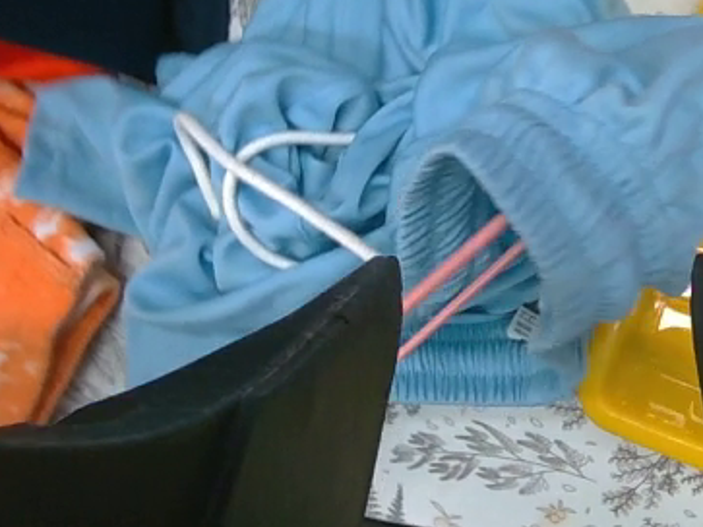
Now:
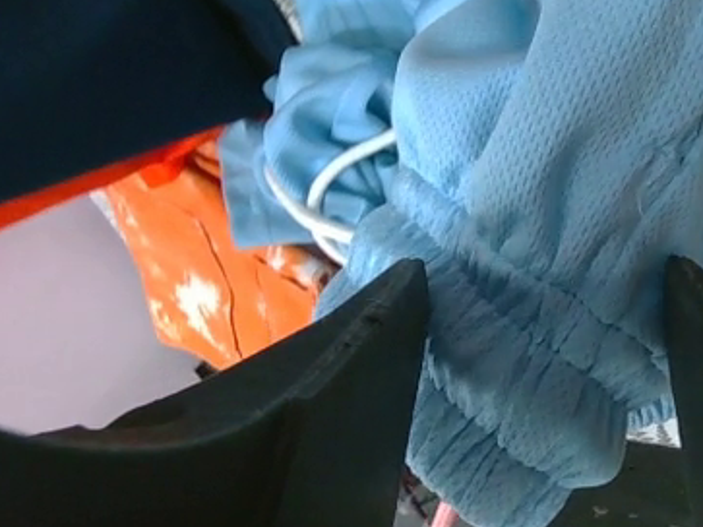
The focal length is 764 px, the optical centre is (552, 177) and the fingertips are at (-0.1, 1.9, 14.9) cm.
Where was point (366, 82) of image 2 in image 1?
[353, 87]
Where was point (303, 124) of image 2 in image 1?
[276, 92]
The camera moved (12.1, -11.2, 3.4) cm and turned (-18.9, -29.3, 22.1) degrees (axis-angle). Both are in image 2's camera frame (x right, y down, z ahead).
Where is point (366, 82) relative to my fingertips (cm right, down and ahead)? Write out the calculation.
Same point in image 1: (353, 87)
Lens distortion: small
With the camera's turn undone = (353, 87) rotated by (18.9, 29.3, -22.1) degrees = (672, -173)
Shift in x = 672 - 366 = 306 px
Pixels from centre = 672 - 552 = 120 px
Depth = (focal length × move right - pixels from centre × move ahead) / shift = (764 × 12.1 - 120 × 3.4) / 306 = (9244.4 - 408) / 306 = 8836.4 / 306 = 28.9 cm
Right of the camera = (x - centre x) × depth / focal length = (366 - 552) × 28.9 / 764 = -7.0 cm
Down from the camera = (y - centre y) × depth / focal length = (82 - 177) × 28.9 / 764 = -3.6 cm
From the fingertips = (right, down, depth) - fingertips = (-7.0, -3.6, 28.9) - (-0.1, 1.9, 14.9) = (-6.9, -5.5, 14.0) cm
Between the fingers? no
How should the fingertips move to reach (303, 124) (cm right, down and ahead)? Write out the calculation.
Same point in image 1: (276, 92)
Lens distortion: small
With the camera's turn undone = (276, 92) rotated by (18.9, 29.3, -22.1) degrees = (605, -128)
Shift in x = 605 - 303 = 302 px
Pixels from centre = 605 - 552 = 53 px
Depth = (focal length × move right - pixels from centre × move ahead) / shift = (764 × 12.1 - 53 × 3.4) / 302 = (9244.4 - 180.2) / 302 = 9064.2 / 302 = 30.0 cm
Right of the camera = (x - centre x) × depth / focal length = (303 - 552) × 30.0 / 764 = -9.8 cm
Down from the camera = (y - centre y) × depth / focal length = (124 - 177) × 30.0 / 764 = -2.1 cm
From the fingertips = (right, down, depth) - fingertips = (-9.8, -2.1, 30.0) - (-0.1, 1.9, 14.9) = (-9.7, -4.0, 15.1) cm
Between the fingers? no
